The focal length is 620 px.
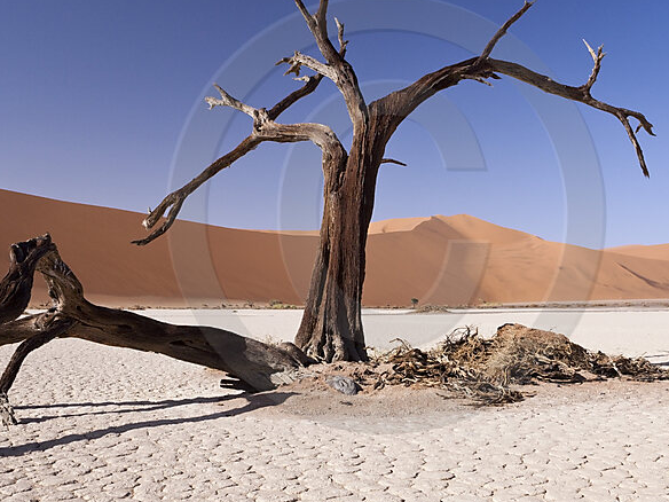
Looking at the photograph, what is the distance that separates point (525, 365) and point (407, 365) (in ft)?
5.37

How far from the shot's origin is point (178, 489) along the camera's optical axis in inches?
164

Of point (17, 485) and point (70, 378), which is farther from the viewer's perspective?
point (70, 378)

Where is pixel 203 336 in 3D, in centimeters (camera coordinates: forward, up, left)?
(709, -92, 141)

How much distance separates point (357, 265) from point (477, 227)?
72.2 metres

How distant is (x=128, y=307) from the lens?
29.2 m

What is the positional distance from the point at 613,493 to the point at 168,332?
4.69 metres

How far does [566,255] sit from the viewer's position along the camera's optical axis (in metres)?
65.3

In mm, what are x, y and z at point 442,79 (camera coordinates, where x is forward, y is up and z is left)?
(8414, 2389, -1519)

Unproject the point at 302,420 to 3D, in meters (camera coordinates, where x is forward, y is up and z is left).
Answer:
(6.35, -1.64, 0.29)

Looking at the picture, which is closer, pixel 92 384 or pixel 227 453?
pixel 227 453

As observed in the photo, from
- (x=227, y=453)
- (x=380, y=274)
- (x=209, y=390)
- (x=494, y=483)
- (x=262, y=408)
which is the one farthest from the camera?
(x=380, y=274)

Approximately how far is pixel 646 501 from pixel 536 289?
5144cm

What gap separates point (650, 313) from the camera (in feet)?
89.6

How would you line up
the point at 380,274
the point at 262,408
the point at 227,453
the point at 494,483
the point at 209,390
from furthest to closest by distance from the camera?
1. the point at 380,274
2. the point at 209,390
3. the point at 262,408
4. the point at 227,453
5. the point at 494,483

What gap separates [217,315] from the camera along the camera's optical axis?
24240mm

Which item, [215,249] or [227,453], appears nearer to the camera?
[227,453]

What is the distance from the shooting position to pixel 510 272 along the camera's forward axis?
188 ft

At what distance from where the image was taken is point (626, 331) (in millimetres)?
17248

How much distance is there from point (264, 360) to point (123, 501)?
362 cm

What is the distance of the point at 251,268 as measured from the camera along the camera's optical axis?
4979cm

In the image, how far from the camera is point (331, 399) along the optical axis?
23.1 ft

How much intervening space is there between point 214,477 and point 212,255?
4833cm
